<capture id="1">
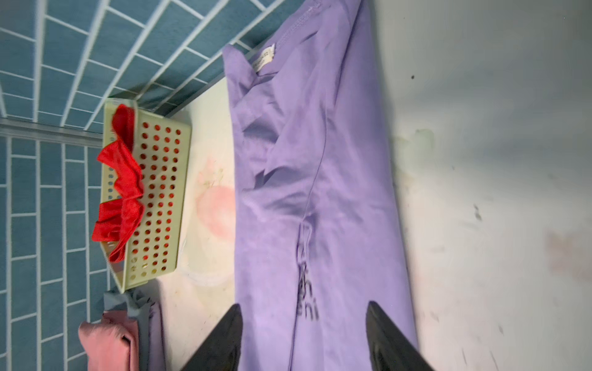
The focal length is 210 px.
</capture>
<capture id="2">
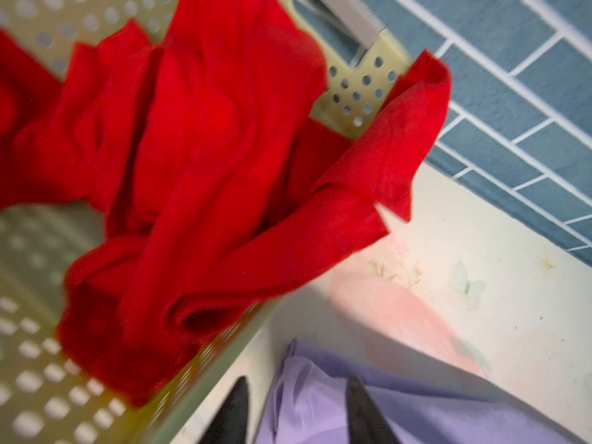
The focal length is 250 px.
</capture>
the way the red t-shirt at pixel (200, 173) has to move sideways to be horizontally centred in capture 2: right.
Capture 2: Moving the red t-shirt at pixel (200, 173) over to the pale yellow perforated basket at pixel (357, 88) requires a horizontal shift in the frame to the right.
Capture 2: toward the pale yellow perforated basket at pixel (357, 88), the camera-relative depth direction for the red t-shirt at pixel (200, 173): farther
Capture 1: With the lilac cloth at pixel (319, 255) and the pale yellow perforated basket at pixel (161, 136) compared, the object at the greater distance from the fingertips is the pale yellow perforated basket.
